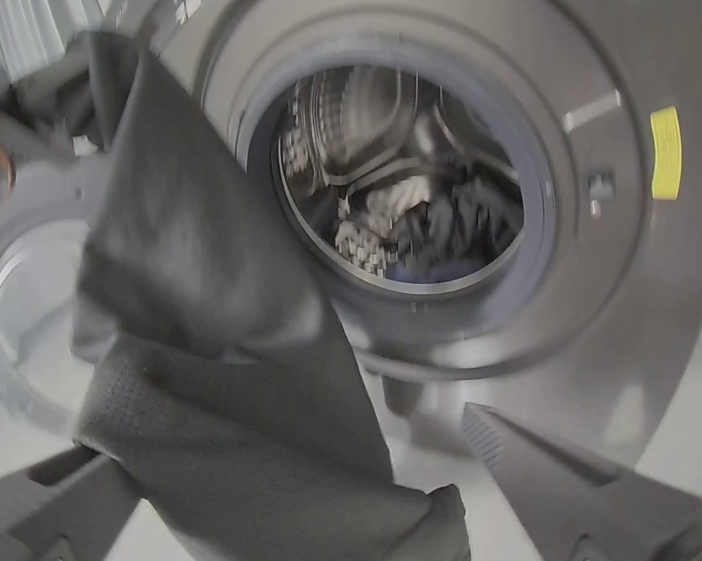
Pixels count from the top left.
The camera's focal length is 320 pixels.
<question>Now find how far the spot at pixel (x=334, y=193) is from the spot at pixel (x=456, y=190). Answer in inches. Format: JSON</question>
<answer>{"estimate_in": 10.3}</answer>
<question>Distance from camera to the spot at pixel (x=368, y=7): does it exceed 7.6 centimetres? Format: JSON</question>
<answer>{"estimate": true}</answer>
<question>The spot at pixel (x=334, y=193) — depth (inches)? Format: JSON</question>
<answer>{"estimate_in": 25.0}</answer>
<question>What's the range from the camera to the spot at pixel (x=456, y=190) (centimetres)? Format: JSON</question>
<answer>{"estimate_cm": 46.5}</answer>
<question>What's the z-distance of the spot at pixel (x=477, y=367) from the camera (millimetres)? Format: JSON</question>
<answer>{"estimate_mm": 345}</answer>
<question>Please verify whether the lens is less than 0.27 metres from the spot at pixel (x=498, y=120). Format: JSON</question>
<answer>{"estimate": true}</answer>
